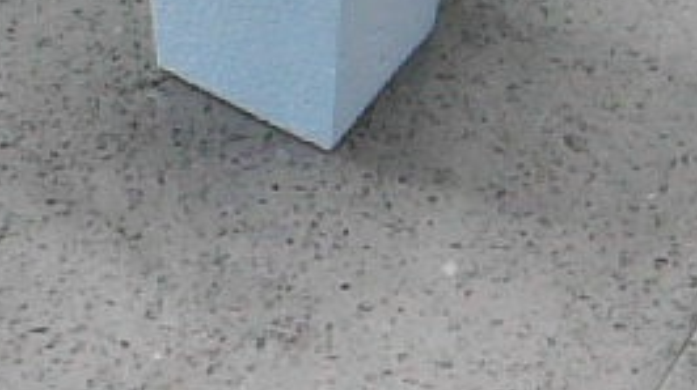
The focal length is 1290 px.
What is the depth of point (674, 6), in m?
0.40
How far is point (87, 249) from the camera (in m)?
0.34
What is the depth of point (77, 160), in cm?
35.6
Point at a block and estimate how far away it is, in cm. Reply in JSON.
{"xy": [286, 37], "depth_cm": 33.2}
